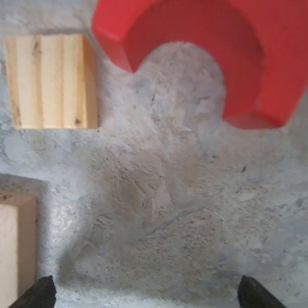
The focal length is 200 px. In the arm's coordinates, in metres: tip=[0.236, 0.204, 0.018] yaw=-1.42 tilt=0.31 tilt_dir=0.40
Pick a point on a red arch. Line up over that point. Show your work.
Red arch: pixel (217, 53)
Going straight down, the gripper lands at: (144, 278)
Gap right in the picture ≈ 0.028 m
Gap up in the picture ≈ 0.096 m
Picture right, in the arm's axes = (cos(yaw), sin(yaw)) = (cos(-1.42), sin(-1.42)) = (0.150, -0.989)
Picture up, in the arm's axes = (-sin(yaw), cos(yaw)) = (0.989, 0.150)
Move = gap right · picture right + gap up · picture up = 0.028 · (0.150, -0.989) + 0.096 · (0.989, 0.150) = (0.099, -0.013) m
Target = tip + move = (0.236, 0.204) + (0.099, -0.013) = (0.335, 0.191) m
Distance to move = √(0.099² + (-0.013)²) = 0.100 m
Lined up before the move (within 0.02 m)? 0.100 ≥ 0.02, so no
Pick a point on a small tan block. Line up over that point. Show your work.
Small tan block: pixel (52, 81)
Going straight down, the gripper lands at: (144, 278)
Gap right in the picture ≈ -0.032 m
Gap up in the picture ≈ 0.086 m
Picture right, in the arm's axes = (cos(yaw), sin(yaw)) = (cos(-1.42), sin(-1.42)) = (0.150, -0.989)
Picture up, in the arm's axes = (-sin(yaw), cos(yaw)) = (0.989, 0.150)
Move = gap right · picture right + gap up · picture up = -0.032 · (0.150, -0.989) + 0.086 · (0.989, 0.150) = (0.080, 0.045) m
Target = tip + move = (0.236, 0.204) + (0.080, 0.045) = (0.316, 0.249) m
Distance to move = √(0.080² + 0.045²) = 0.092 m
Lined up before the move (within 0.02 m)? 0.092 ≥ 0.02, so no
